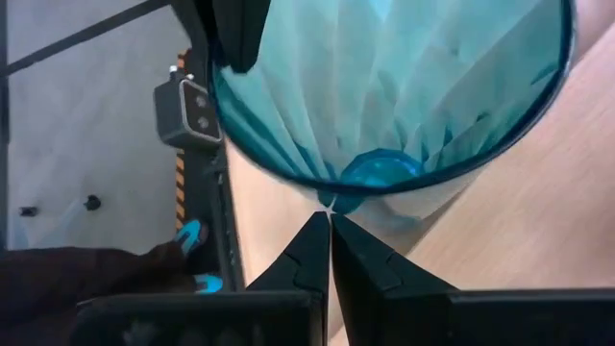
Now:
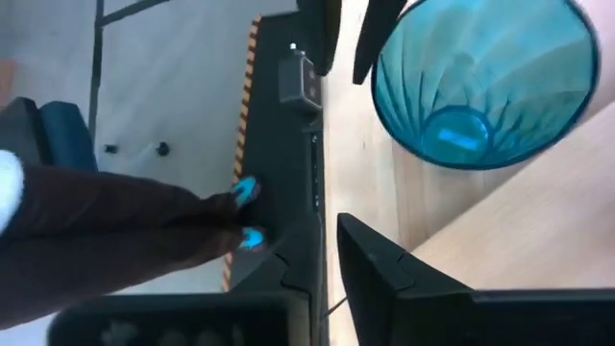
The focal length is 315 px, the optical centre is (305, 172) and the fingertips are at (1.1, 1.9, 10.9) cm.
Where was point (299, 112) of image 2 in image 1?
[193, 148]
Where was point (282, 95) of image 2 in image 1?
[165, 132]
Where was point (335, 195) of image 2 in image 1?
[253, 248]
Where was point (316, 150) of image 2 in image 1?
[224, 194]
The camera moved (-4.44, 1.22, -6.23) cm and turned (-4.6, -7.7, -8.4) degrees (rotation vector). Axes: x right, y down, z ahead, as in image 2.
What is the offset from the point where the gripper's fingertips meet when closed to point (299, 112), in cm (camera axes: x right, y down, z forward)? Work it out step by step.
Same point in image 1: (193, 148)
Lens distortion: small
Without the rotation = (193, 148) rotated by (4.6, 7.7, 8.4) degrees = (244, 111)
Parallax in x = 244 - 299 = -55 px
Pixels from centre = 244 - 305 = -61 px
Depth = (focal length · move right - pixels from centre · move ahead) / parallax = (315 · (-4.44) - (-61) · (-6.23)) / (-55) = (-1398.6 - 380.03) / (-55) = -1778.63 / (-55) = 32.3 cm
Right of the camera = (x - centre x) · depth / focal length = (299 - 305) · 32.3 / 315 = -0.6 cm
Down from the camera = (y - centre y) · depth / focal length = (112 - 172) · 32.3 / 315 = -6.2 cm
Offset = (right, down, depth) - fingertips = (-0.6, -6.2, 32.3) - (1.1, 1.9, 10.9) = (-1.7, -8.1, 21.4) cm
Is that point where the fingertips would close? no
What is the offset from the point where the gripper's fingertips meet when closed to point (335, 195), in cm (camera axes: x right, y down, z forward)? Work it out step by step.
Same point in image 1: (253, 248)
Lens distortion: small
Without the rotation = (253, 248) rotated by (4.6, 7.7, 8.4) degrees = (288, 216)
Parallax in x = 288 - 335 = -47 px
Pixels from centre = 288 - 305 = -17 px
Depth = (focal length · move right - pixels from centre · move ahead) / parallax = (315 · (-4.44) - (-17) · (-6.23)) / (-47) = (-1398.6 - 105.91) / (-47) = -1504.51 / (-47) = 32.0 cm
Right of the camera = (x - centre x) · depth / focal length = (335 - 305) · 32.0 / 315 = 3.0 cm
Down from the camera = (y - centre y) · depth / focal length = (195 - 172) · 32.0 / 315 = 2.3 cm
Offset = (right, down, depth) - fingertips = (3.0, 2.3, 32.0) - (1.1, 1.9, 10.9) = (1.9, 0.4, 21.1) cm
Is that point where the fingertips would close? no
